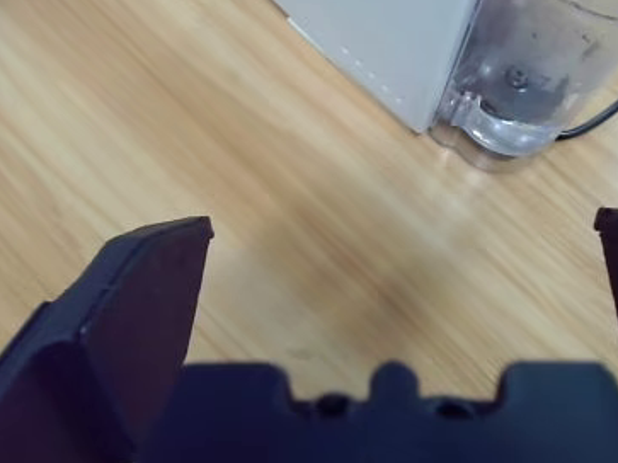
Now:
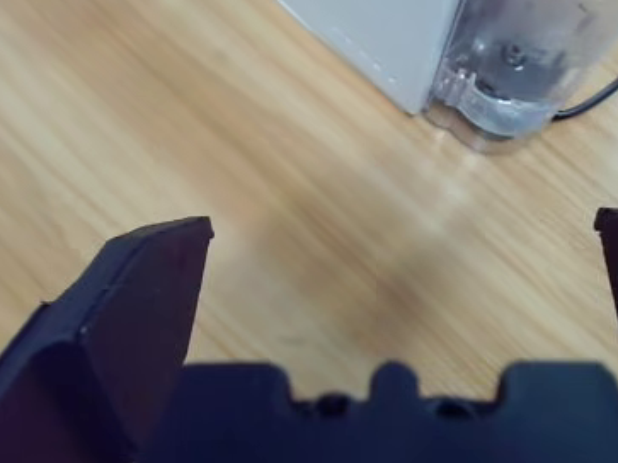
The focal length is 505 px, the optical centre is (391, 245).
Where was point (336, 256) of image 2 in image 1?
[343, 271]
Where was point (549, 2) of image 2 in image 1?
[553, 32]
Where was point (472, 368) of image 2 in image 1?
[473, 381]
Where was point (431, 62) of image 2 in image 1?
[438, 85]
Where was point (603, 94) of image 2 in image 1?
[605, 114]
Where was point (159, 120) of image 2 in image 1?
[172, 136]
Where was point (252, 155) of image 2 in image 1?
[262, 172]
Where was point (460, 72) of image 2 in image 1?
[466, 94]
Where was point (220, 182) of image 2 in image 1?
[231, 198]
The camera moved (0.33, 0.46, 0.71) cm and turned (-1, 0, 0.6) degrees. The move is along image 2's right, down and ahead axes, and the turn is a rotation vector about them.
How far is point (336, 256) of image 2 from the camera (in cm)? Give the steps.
In image 1: (343, 271)
Lens distortion: small
Without the rotation = (343, 271) rotated by (1, 0, -0.6) degrees = (343, 263)
Shift in x = 343 - 336 = 7 px, too small to triangulate
Depth ≈ 29.4 cm
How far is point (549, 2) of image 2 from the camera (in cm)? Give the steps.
In image 1: (553, 32)
Lens distortion: small
Without the rotation = (553, 32) rotated by (1, 0, -0.6) degrees = (552, 20)
Shift in y = 20 - 2 = 18 px
Pixels from centre = 20 - 245 = -225 px
Depth = (focal length · move down - pixels from centre · move ahead) / shift = (505 · 0.46 - (-225) · 0.71) / 18 = (232.3 - (-159.75)) / 18 = 392.05 / 18 = 21.8 cm
